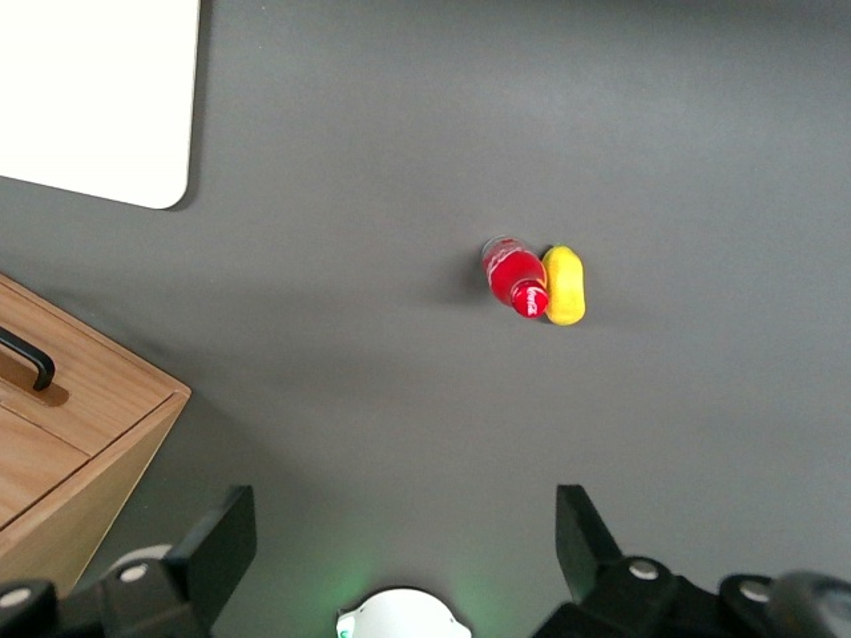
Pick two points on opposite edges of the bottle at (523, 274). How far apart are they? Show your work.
True size ~ 4.9 cm
Edge pixels: (489, 286), (543, 268)
Size in pixels = sqrt((543 - 489)**2 + (286 - 268)**2) = 57 px
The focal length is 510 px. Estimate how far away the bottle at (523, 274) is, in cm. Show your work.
Distance from the camera = focal length * true size / size in pixels = 510 * 4.9 / 57 = 43.8 cm
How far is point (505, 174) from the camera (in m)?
0.535
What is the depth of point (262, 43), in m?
0.502
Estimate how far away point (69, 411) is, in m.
0.482
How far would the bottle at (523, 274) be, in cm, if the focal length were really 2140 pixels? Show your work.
Distance from the camera = focal length * true size / size in pixels = 2140 * 4.9 / 57 = 184.0 cm
